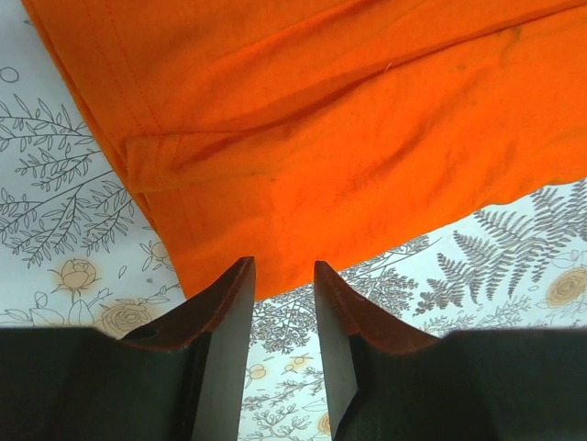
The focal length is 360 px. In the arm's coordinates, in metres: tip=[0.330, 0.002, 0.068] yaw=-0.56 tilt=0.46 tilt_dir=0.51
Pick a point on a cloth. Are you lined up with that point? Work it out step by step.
Cloth: pixel (263, 126)
Going straight down, the gripper lands at: (264, 221)
Error right in the picture ≈ 0.000 m
Error up in the picture ≈ 0.049 m
Picture right, in the arm's axes = (cos(yaw), sin(yaw)) = (cos(-0.56), sin(-0.56)) = (0.847, -0.531)
Picture up, in the arm's axes = (-sin(yaw), cos(yaw)) = (0.531, 0.847)
Move = error right * picture right + error up * picture up = 0.000 * (0.847, -0.531) + 0.049 * (0.531, 0.847) = (0.026, 0.042) m
New position = tip + move = (0.330, 0.002) + (0.026, 0.042) = (0.356, 0.044) m
Length of the move = sqrt(0.026^2 + 0.042^2) = 0.049 m
Lined up (within 0.02 m)? 0.049 >= 0.02, so no
